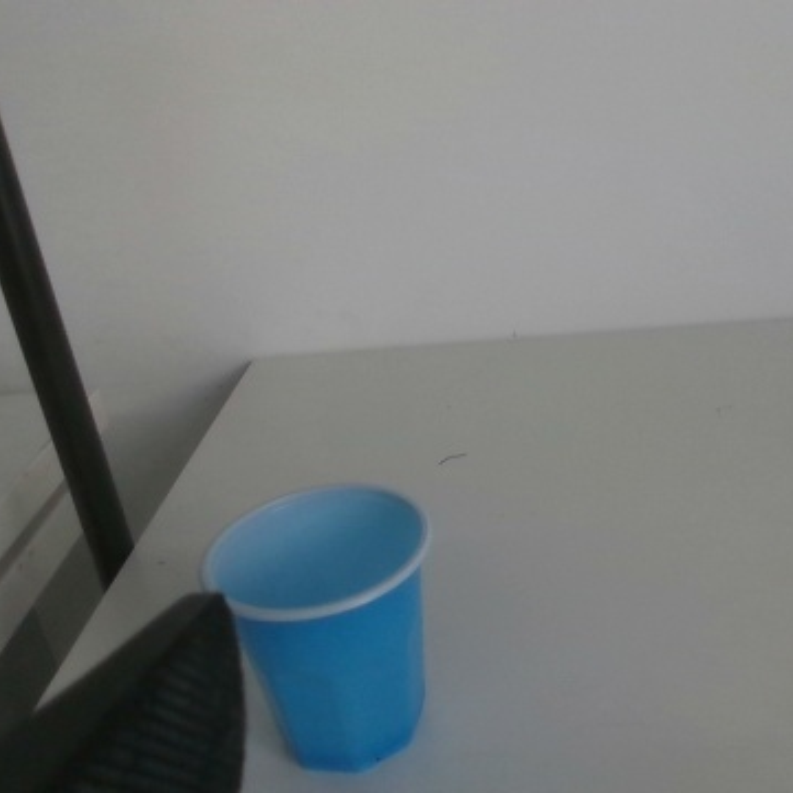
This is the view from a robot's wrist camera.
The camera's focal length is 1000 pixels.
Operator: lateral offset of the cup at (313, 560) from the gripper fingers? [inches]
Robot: About 3.2in left, I think.
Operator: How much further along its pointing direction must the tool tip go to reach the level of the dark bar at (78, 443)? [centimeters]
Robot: 34.2cm more.
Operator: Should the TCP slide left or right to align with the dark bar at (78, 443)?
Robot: I'd say left.
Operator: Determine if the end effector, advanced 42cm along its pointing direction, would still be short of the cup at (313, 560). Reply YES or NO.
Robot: NO.
